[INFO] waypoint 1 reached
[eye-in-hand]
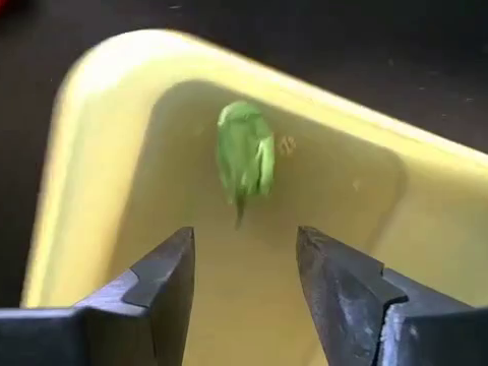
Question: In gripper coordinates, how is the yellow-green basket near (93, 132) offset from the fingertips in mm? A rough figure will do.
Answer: 60 to the left; 29 up; 32 forward

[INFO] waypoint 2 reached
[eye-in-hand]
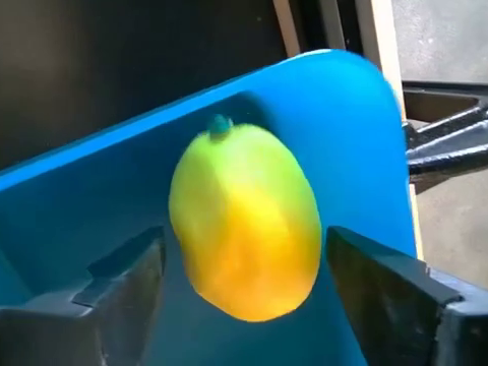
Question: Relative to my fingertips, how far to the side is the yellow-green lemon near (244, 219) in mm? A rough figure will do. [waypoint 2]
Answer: 4 to the left

